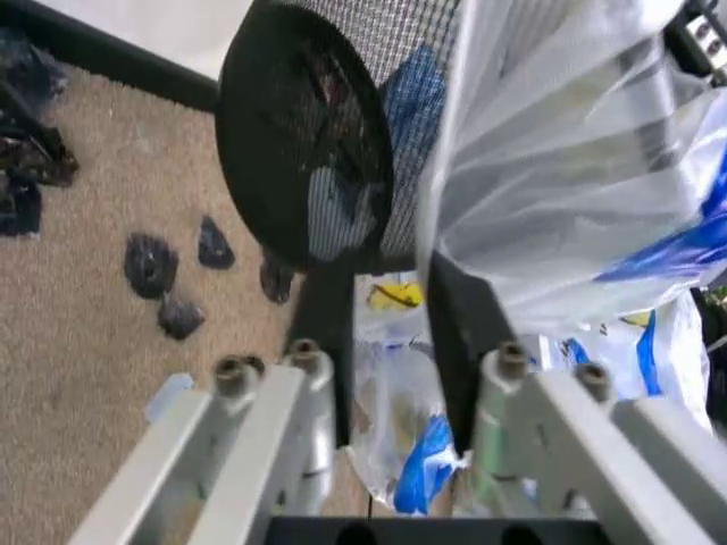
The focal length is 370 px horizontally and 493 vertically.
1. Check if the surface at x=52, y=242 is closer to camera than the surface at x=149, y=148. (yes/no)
yes
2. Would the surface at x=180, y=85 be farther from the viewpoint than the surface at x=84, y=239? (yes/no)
yes
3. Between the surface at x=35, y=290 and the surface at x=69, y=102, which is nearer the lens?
surface at x=35, y=290
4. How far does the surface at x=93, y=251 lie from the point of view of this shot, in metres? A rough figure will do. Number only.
0.38
